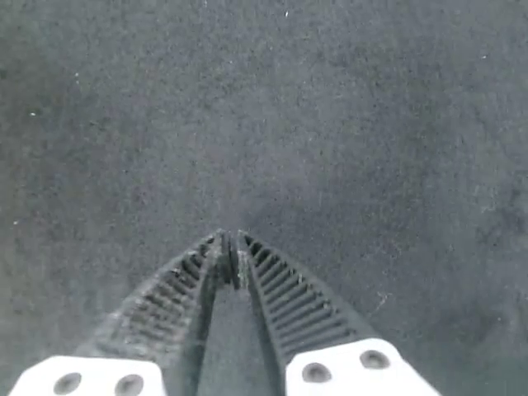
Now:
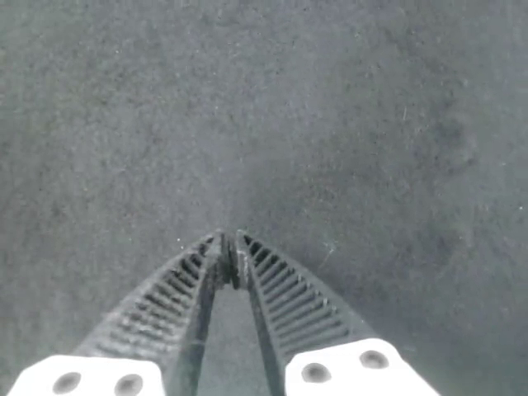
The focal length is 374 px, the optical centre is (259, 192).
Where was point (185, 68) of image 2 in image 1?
[289, 94]
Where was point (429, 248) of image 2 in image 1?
[470, 322]
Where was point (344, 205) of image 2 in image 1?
[404, 261]
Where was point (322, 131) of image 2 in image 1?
[399, 187]
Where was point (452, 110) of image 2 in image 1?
[517, 199]
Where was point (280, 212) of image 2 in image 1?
[344, 253]
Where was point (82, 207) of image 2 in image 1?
[162, 199]
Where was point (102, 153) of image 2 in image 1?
[193, 153]
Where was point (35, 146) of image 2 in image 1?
[131, 129]
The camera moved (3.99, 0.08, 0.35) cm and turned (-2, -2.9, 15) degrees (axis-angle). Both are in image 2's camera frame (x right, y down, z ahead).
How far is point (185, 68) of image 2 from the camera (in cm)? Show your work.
In image 1: (289, 94)
Lens distortion: small
With the camera's turn undone = (289, 94) rotated by (2, 2.9, -15) degrees = (280, 73)
Shift in x = 280 - 185 = 95 px
Pixels from centre = 280 - 259 = 21 px
Depth = (focal length · move right - pixels from centre · move ahead) / shift = (374 · 3.99 - 21 · 0.35) / 95 = (1492.26 - 7.35) / 95 = 1484.91 / 95 = 15.6 cm
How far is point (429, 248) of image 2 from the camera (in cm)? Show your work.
In image 1: (470, 322)
Lens distortion: small
With the camera's turn undone = (470, 322) rotated by (2, 2.9, -15) degrees = (519, 249)
Shift in x = 519 - 429 = 90 px
Pixels from centre = 519 - 259 = 260 px
Depth = (focal length · move right - pixels from centre · move ahead) / shift = (374 · 3.99 - 260 · 0.35) / 90 = (1492.26 - 91) / 90 = 1401.26 / 90 = 15.6 cm
